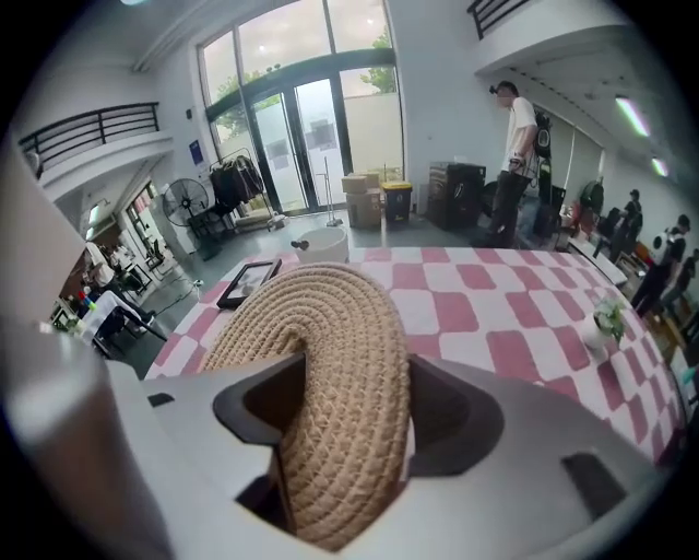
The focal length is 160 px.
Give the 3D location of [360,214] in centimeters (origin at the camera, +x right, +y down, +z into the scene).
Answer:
(8.2, -87.9, 227.9)

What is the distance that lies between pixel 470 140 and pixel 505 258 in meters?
2.960

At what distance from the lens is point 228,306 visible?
0.291 metres

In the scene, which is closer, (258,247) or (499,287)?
(499,287)

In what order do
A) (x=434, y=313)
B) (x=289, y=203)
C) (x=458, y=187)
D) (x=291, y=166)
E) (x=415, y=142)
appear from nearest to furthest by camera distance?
(x=434, y=313), (x=458, y=187), (x=415, y=142), (x=291, y=166), (x=289, y=203)

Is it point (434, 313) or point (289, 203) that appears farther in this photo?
point (289, 203)

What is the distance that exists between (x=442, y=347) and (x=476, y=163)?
10.799ft

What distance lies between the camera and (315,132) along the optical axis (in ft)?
7.268

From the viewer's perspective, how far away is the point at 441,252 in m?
0.364

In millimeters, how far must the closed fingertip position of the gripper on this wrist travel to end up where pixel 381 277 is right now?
226

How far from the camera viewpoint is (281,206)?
3077mm

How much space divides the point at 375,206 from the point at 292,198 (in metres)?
1.827

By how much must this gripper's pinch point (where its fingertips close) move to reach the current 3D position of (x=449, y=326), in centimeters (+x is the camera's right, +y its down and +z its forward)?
(14.3, 2.0, 10.8)

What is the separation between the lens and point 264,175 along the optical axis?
2638mm

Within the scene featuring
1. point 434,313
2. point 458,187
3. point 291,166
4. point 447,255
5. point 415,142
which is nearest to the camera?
point 434,313

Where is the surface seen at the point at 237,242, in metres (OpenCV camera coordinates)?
(-2.202, -0.633, 2.664)

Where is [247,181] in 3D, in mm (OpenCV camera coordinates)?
(-1843, -1624, 2285)

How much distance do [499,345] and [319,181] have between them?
10.837 feet

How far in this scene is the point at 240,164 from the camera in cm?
211.1

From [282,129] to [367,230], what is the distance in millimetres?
2381

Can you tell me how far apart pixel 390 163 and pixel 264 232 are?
255.9 centimetres

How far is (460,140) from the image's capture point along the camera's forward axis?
73.28 inches

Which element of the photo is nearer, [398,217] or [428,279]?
[428,279]

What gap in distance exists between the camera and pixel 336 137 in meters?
2.253

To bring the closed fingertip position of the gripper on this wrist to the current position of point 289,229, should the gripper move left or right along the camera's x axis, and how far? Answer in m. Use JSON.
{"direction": "left", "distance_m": 1.134}

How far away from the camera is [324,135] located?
2234 millimetres

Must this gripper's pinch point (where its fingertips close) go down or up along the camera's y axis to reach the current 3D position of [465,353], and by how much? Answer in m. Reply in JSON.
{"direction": "down", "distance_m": 0.048}
